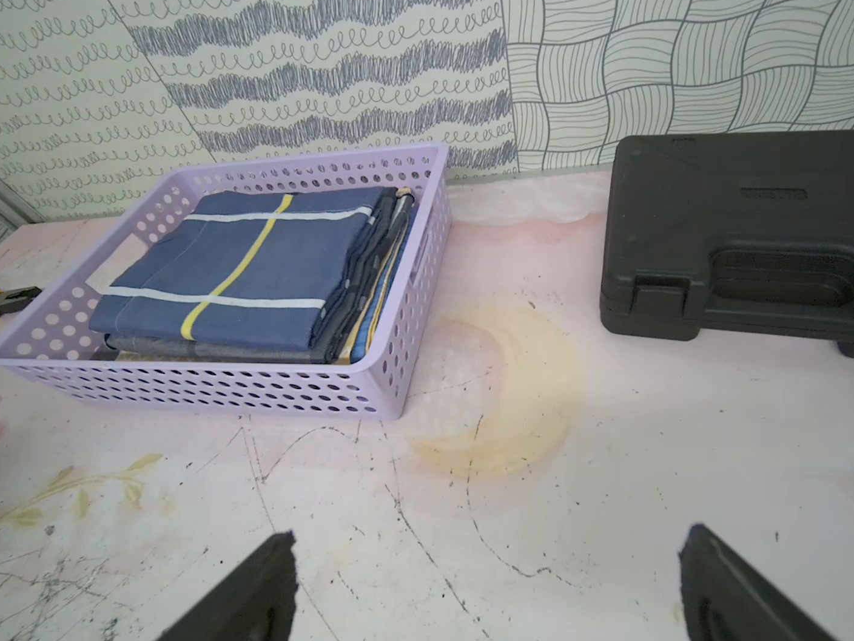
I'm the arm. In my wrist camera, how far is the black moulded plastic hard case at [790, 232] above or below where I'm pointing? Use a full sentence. In the wrist view, the vertical jog that puts the tool tip in line with the black moulded plastic hard case is 0.9 centimetres up.
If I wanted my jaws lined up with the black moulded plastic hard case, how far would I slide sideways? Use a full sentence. The side offset from the fingertips to the black moulded plastic hard case works out to 21.7 centimetres right.
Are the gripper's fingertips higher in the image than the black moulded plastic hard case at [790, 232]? No.
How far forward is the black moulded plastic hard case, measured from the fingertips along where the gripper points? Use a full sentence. The forward offset of the black moulded plastic hard case from the gripper's fingertips along the gripper's axis is 22.6 centimetres.
